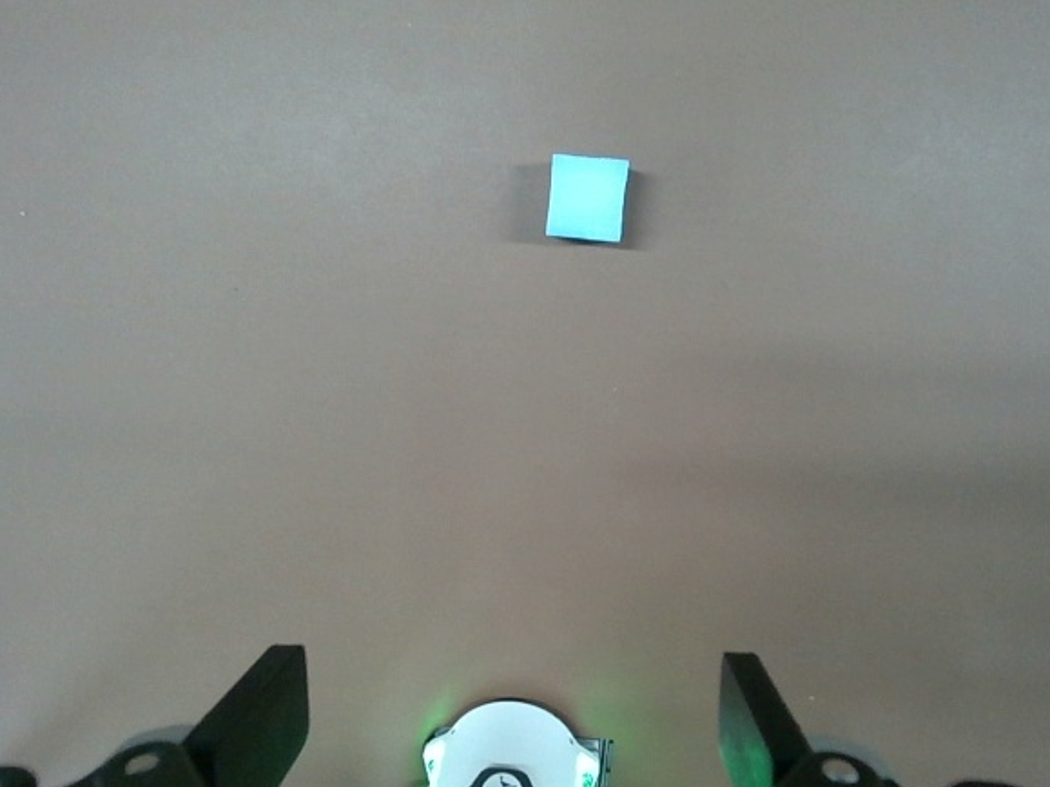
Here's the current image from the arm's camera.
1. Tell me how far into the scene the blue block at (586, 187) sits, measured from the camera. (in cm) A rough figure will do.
54 centimeters.
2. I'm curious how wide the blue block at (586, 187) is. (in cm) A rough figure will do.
6 centimeters.
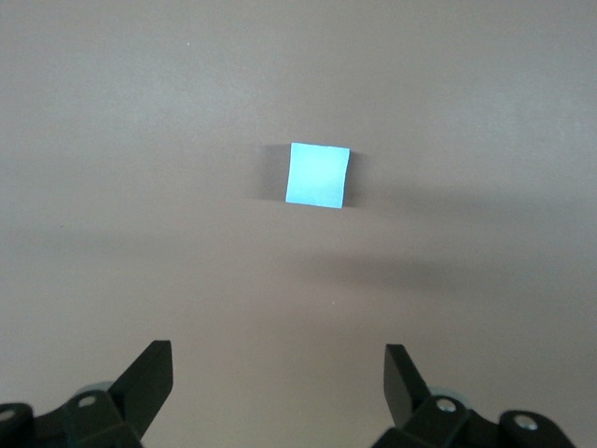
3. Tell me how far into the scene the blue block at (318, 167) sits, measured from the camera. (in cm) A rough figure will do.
36 centimeters.
